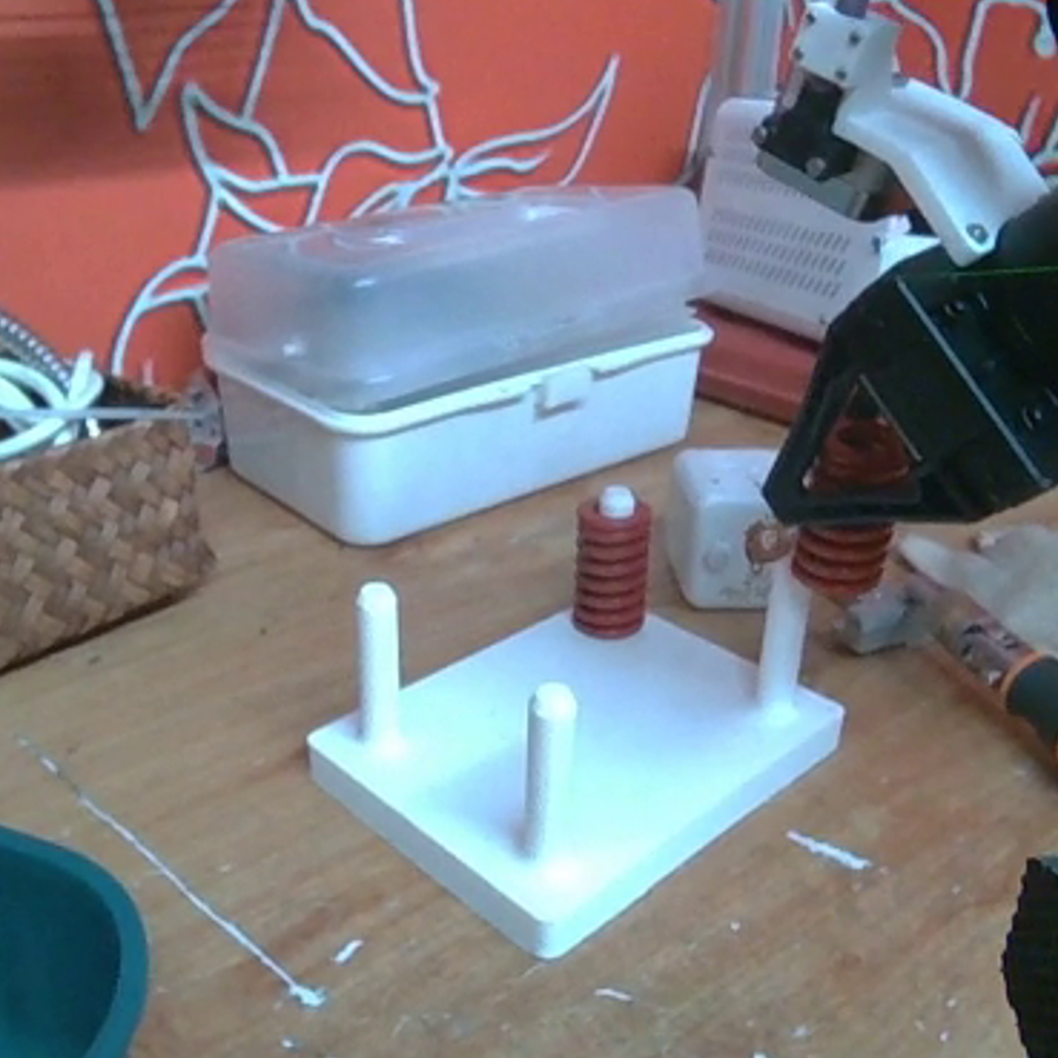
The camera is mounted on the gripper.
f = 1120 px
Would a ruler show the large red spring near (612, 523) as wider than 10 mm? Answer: yes
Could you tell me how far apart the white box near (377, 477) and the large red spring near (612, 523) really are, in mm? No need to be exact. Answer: 142 mm
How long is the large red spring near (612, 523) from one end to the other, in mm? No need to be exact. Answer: 61 mm
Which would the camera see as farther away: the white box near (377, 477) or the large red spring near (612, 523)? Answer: the white box
